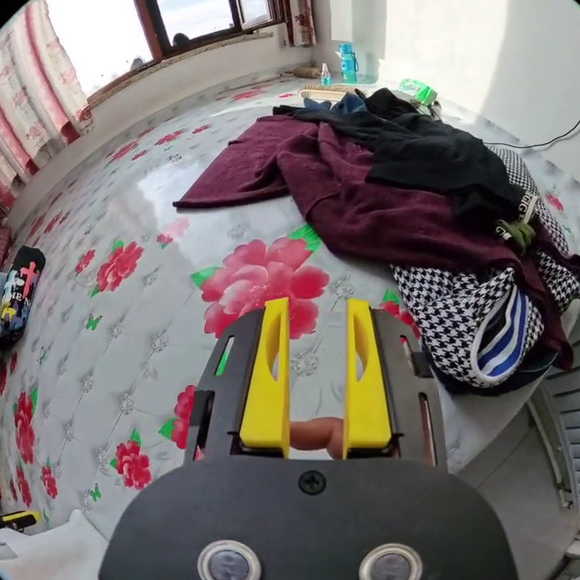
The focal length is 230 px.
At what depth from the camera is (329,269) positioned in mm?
419

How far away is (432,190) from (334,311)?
29.6 centimetres

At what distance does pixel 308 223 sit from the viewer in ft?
1.582

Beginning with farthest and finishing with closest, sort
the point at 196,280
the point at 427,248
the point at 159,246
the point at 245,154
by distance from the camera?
the point at 245,154 → the point at 159,246 → the point at 196,280 → the point at 427,248

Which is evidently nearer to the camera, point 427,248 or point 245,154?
point 427,248

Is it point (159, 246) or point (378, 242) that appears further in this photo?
point (159, 246)

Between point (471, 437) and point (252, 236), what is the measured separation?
0.563 metres

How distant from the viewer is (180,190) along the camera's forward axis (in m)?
0.668

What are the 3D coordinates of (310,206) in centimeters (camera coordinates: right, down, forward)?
(4.2, -17.4, 46.0)

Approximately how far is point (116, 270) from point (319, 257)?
55.0 centimetres

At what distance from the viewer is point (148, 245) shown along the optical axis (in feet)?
1.813

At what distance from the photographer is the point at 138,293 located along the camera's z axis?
472mm

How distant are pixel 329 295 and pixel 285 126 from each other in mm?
755

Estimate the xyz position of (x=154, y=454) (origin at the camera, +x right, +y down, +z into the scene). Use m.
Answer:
(-0.241, 0.276, 0.291)

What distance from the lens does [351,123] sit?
1.997 ft

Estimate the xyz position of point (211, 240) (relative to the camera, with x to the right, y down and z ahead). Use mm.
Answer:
(-185, -116, 513)

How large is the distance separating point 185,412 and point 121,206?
821 mm

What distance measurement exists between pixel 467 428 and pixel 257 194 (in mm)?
654

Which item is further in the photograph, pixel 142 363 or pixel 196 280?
pixel 196 280

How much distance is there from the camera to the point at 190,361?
370mm

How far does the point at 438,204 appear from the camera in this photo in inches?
13.23

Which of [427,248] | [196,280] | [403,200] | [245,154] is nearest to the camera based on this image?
[427,248]

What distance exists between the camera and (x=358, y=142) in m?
0.545
